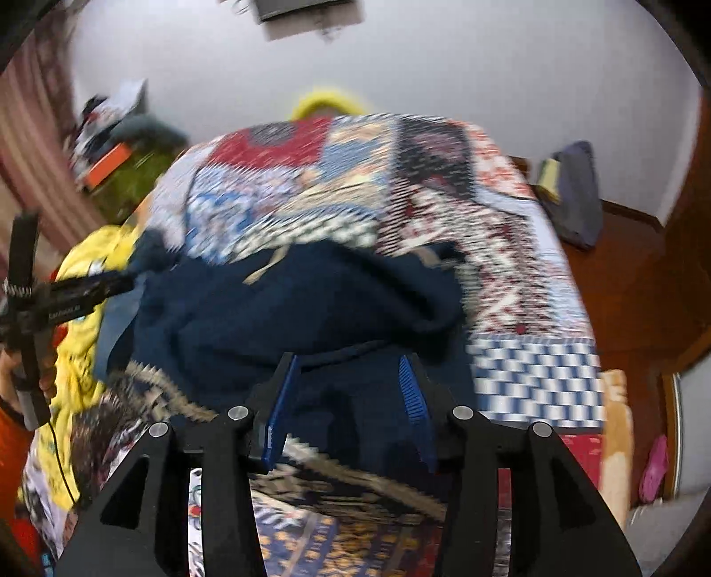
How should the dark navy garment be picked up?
Pinch a fold of the fabric between the jaws and lift it slowly.
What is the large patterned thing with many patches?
A patchwork bed cover
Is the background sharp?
No, it's somewhat blurry
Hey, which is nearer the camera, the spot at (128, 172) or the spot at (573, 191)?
The spot at (573, 191).
